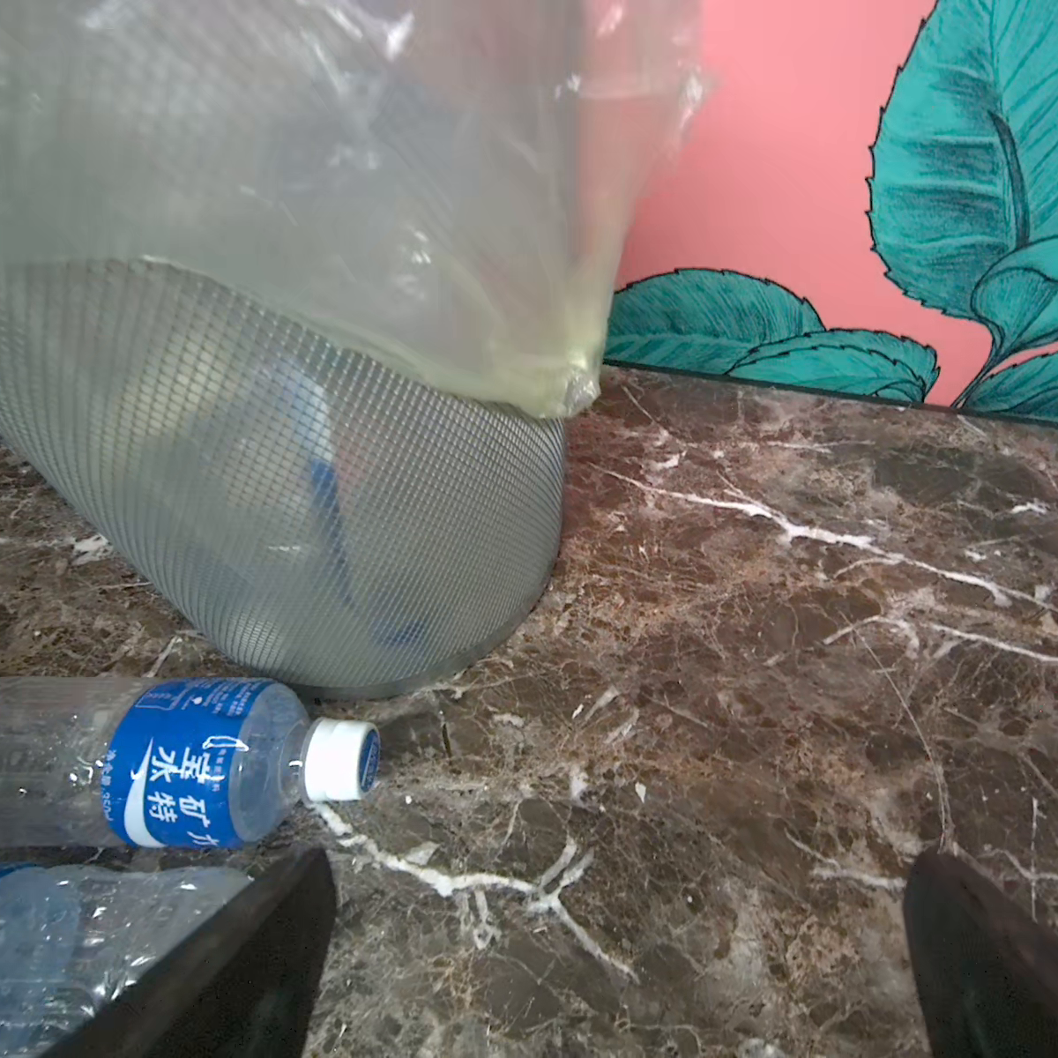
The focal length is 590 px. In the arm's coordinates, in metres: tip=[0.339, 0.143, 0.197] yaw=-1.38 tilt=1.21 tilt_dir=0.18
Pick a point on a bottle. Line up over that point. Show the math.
Bottle: pixel (48, 762)
Going straight down, the gripper lands at: (598, 1029)
Gap right in the picture ≈ -0.210 m
Gap up in the picture ≈ 0.072 m
Picture right, in the arm's axes = (cos(yaw), sin(yaw)) = (cos(-1.38), sin(-1.38)) = (0.190, -0.982)
Picture up, in the arm's axes = (-sin(yaw), cos(yaw)) = (0.982, 0.190)
Move = gap right × picture right + gap up × picture up = -0.210 × (0.190, -0.982) + 0.072 × (0.982, 0.190) = (0.031, 0.220) m
Goal = tip + move = (0.339, 0.143) + (0.031, 0.220) = (0.370, 0.363) m
Length of the move = √(0.031² + 0.220²) = 0.222 m
Lined up already (within 0.02 m)? 0.222 ≥ 0.02, so no
